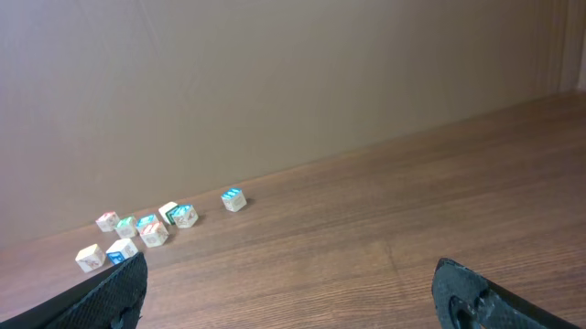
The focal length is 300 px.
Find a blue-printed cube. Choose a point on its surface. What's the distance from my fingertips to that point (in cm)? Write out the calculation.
Where the fingertips would meet: pixel (289, 272), depth ≈ 9.5 cm
Blue-printed cube: pixel (233, 197), depth ≈ 53.6 cm
Ahead = object depth − fingertip depth = 53.6 − 9.5 = 44.1 cm
Right of the fingertips ≈ -10.3 cm
Down from the fingertips ≈ 2.7 cm
Straight-line distance = √(ahead² + right² + down²) = √(44.1² + (-10.3)² + 2.7²) = 45.4 cm
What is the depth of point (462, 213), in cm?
36.7
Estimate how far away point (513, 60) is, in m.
0.56
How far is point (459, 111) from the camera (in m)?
0.61
